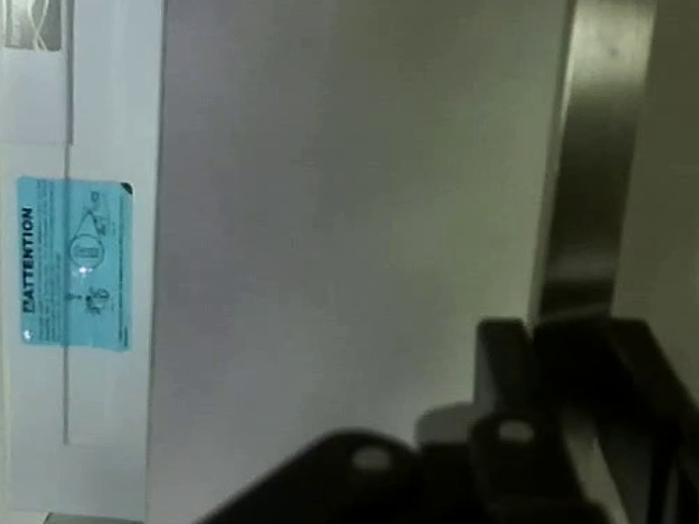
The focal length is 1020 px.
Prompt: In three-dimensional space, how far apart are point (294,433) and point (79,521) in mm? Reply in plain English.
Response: In the real scene, point (294,433) and point (79,521) are separated by 468 mm, point to point.

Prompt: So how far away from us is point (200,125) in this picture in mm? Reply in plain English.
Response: Point (200,125) appears at a camera distance of 198 mm.

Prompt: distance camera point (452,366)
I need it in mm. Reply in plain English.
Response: The camera is separated from point (452,366) by 199 mm.

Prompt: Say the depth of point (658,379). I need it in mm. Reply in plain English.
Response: The estimated depth of point (658,379) from the camera is 143 mm.

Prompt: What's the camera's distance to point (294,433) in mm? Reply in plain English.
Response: From where the picture was taken, point (294,433) is about 206 mm away.

